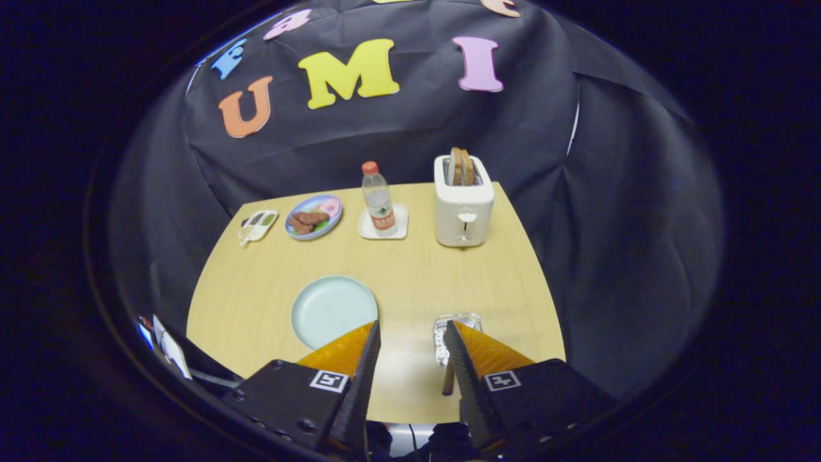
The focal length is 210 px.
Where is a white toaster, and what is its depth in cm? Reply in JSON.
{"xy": [462, 203], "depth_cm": 39.2}
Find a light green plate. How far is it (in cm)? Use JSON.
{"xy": [333, 312], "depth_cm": 40.0}
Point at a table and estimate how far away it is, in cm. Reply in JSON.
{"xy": [410, 270], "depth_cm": 47.7}
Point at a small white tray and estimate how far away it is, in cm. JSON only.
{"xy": [258, 226], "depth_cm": 60.6}
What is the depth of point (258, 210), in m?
0.708
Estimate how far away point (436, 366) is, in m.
0.309
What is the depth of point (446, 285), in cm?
44.0
